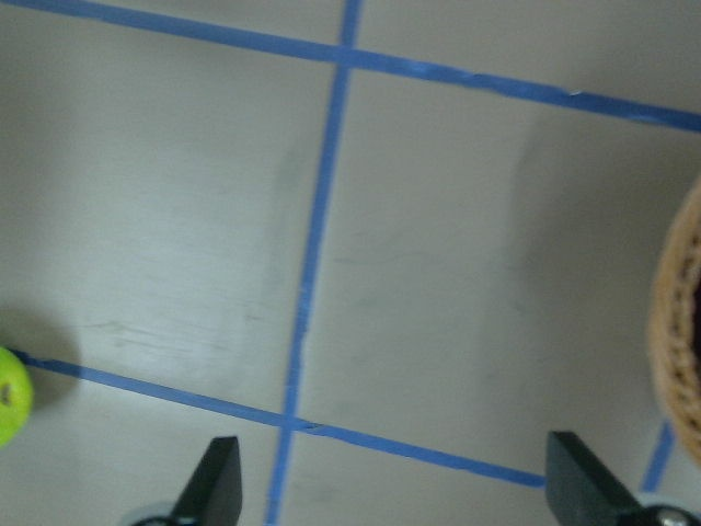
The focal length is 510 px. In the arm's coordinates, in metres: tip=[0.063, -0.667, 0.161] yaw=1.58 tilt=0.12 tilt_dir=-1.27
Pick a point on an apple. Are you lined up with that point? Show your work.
Apple: pixel (15, 384)
Going straight down, the gripper lands at: (403, 316)
Offset right in the image: about -0.254 m
Offset up in the image: about -0.043 m
Image right, in the arm's axes = (cos(yaw), sin(yaw)) = (cos(1.58), sin(1.58)) = (-0.009, 1.000)
Image up, in the arm's axes = (-sin(yaw), cos(yaw)) = (-1.000, -0.009)
Move = offset right * image right + offset up * image up = -0.254 * (-0.009, 1.000) + (-0.043) * (-1.000, -0.009) = (0.045, -0.254) m
New position = tip + move = (0.063, -0.667) + (0.045, -0.254) = (0.108, -0.921) m
Length of the move = sqrt(0.045^2 + (-0.254)^2) = 0.258 m
Lined up (within 0.02 m)? 0.258 >= 0.02, so no
